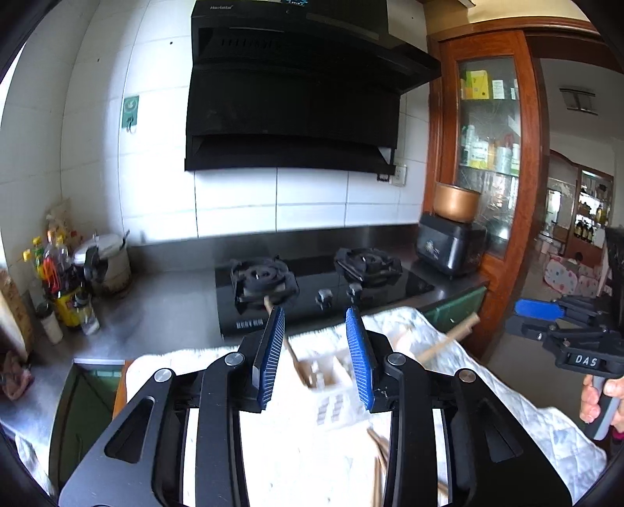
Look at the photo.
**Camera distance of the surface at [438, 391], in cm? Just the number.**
6.1

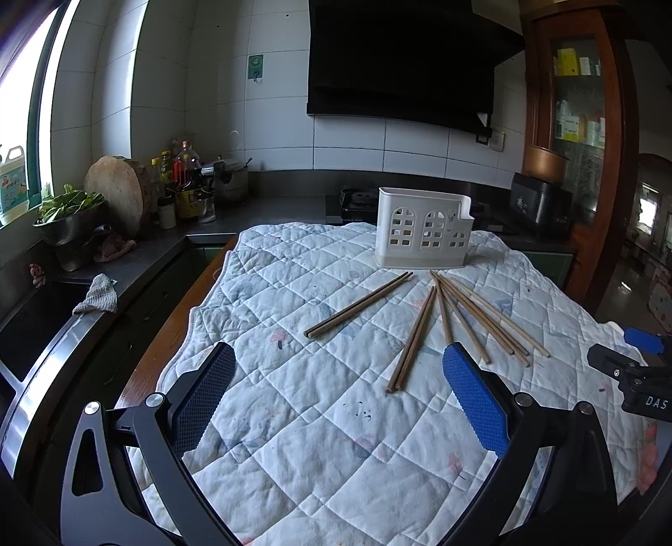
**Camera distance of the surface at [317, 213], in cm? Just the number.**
89.4

